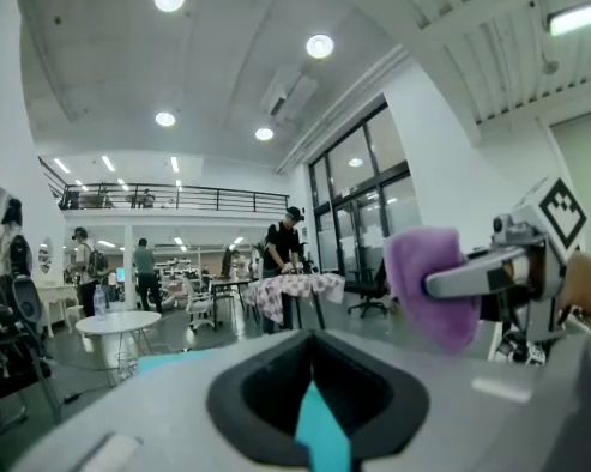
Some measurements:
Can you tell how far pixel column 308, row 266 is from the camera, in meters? 5.334 meters.
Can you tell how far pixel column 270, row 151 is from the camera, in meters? 6.629 meters.
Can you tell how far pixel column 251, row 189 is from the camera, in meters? 6.369 meters.
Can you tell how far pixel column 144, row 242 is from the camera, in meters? 3.524 meters.
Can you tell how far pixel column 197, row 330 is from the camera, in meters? 2.482 meters.
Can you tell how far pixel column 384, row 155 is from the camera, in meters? 3.872 meters.
